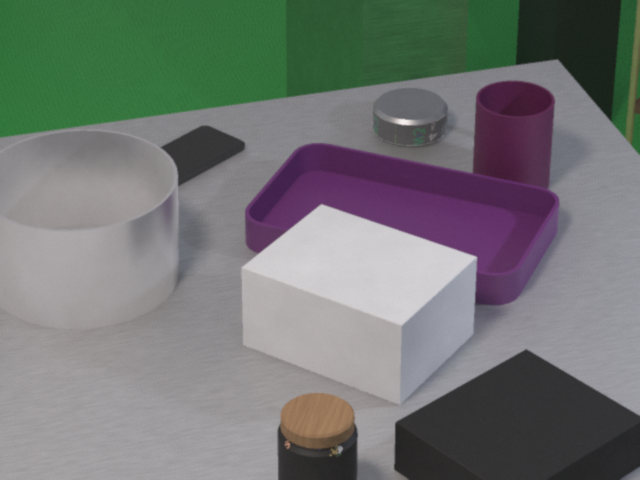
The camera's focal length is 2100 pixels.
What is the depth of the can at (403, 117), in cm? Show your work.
Real size ≈ 8.3 cm
Opposite edges: (373, 117), (447, 117)
Size in pixels = 447 − 373 = 74 px
Depth = focal length × real size / size in pixels = 2100 × 8.3 / 74 = 235.5 cm
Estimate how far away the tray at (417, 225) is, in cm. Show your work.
Real size ≈ 30.8 cm
Opposite edges: (259, 193), (545, 252)
Size in pixels = √((545 − 259)² + (252 − 193)²) = 292 px
Depth = focal length × real size / size in pixels = 2100 × 30.8 / 292 = 221.5 cm
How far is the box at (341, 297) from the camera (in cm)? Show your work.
Real size ≈ 22.8 cm
Opposite edges: (246, 264), (465, 340)
Size in pixels = √((465 − 246)² + (340 − 264)²) = 232 px
Depth = focal length × real size / size in pixels = 2100 × 22.8 / 232 = 206.4 cm
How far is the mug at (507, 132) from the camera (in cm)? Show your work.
Real size ≈ 8.3 cm
Opposite edges: (474, 130), (552, 136)
Size in pixels = √((552 − 474)² + (136 − 130)²) = 78 px
Depth = focal length × real size / size in pixels = 2100 × 8.3 / 78 = 223.5 cm
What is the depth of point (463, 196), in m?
2.27
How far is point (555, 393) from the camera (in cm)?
188.8
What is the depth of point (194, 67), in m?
4.37
